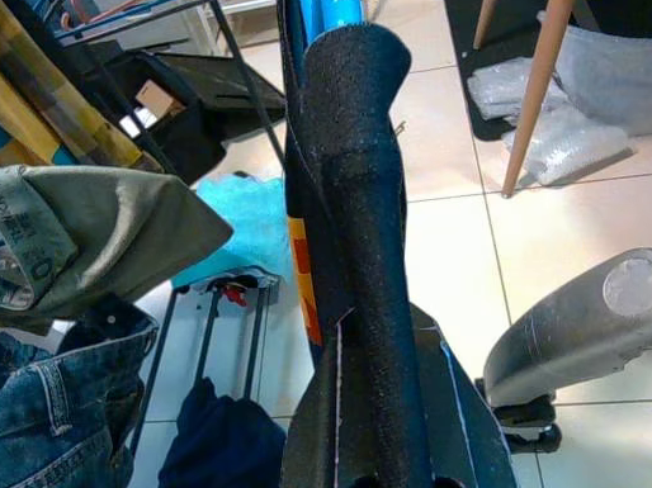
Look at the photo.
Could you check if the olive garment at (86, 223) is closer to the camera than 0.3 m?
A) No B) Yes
A
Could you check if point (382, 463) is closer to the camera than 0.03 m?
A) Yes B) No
B
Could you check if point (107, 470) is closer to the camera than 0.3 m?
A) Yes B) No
B
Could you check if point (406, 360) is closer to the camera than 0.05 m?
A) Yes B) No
B
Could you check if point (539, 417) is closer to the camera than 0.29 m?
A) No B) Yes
A
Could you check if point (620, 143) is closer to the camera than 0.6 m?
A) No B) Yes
A
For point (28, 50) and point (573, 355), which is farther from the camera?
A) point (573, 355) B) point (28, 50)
B
